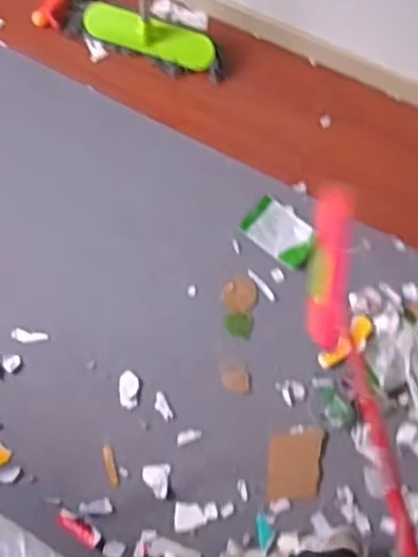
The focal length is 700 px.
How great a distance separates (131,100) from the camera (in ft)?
5.852

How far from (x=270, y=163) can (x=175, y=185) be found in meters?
0.264

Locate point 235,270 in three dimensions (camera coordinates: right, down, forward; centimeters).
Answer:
(6.4, -2.4, 163.9)

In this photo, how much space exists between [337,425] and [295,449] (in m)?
0.101

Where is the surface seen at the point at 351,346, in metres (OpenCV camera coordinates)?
(0.309, 0.142, 1.530)

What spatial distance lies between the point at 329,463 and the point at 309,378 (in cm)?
17.7

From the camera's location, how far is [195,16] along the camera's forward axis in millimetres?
1823

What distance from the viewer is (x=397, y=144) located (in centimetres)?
169.0

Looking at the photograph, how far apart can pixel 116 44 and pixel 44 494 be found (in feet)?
3.542

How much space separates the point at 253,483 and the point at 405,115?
93.1 cm

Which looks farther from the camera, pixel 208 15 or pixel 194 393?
pixel 208 15

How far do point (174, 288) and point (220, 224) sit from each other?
19.0cm

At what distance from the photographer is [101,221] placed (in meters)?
1.695

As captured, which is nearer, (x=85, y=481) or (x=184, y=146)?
(x=85, y=481)

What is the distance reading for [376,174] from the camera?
5.626 feet

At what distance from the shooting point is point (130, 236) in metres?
1.669

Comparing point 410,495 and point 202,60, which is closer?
point 410,495

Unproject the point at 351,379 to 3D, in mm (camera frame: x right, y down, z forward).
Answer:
(310, 214, 1542)

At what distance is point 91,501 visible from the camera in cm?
150.8

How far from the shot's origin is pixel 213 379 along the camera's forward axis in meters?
1.577

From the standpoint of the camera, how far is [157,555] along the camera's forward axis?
1.478m
